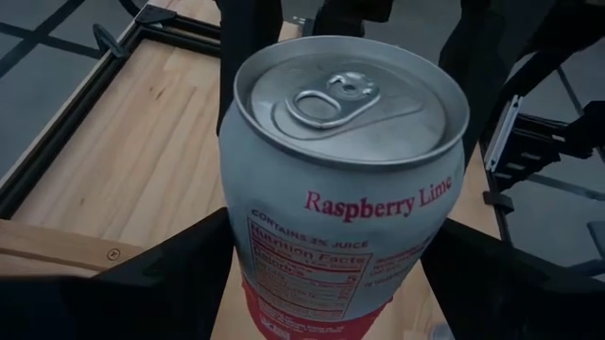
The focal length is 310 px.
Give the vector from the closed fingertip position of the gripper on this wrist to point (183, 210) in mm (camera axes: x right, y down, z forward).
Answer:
(-180, 34, 319)

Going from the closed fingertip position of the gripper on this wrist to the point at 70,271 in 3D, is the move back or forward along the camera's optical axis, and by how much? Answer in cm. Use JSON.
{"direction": "forward", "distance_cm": 10.7}

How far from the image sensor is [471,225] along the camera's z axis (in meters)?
0.536

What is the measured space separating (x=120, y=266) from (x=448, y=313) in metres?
0.086

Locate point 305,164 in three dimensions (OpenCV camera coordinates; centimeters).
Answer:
(0.0, -0.2, 6.1)

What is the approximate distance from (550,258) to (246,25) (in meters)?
2.141

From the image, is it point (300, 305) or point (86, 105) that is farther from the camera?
point (86, 105)

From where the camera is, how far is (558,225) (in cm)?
180.5

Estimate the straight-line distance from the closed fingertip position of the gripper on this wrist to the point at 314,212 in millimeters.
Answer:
49

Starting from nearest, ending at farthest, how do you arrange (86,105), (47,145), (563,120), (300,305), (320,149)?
(320,149), (300,305), (47,145), (86,105), (563,120)

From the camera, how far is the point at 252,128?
6.4cm

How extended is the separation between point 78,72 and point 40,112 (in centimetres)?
28.6

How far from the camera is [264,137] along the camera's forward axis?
0.062 m

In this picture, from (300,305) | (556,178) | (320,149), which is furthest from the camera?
(556,178)

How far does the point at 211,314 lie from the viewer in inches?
3.27

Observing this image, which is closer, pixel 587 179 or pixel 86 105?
pixel 86 105

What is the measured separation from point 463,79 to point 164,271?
0.095 m

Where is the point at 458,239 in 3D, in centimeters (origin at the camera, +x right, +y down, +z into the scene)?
(4.2, 1.8, 8.2)

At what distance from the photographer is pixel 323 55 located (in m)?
0.086

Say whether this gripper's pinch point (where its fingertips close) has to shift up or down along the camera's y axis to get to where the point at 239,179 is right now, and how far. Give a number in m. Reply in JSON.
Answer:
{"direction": "up", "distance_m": 0.017}

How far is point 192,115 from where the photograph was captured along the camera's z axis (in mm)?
519

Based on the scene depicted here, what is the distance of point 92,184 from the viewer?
0.417 m

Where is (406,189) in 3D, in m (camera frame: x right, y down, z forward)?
(0.021, 0.003, 0.062)

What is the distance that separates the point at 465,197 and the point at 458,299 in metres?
0.548

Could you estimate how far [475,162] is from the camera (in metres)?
0.622

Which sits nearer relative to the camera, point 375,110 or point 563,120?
point 375,110
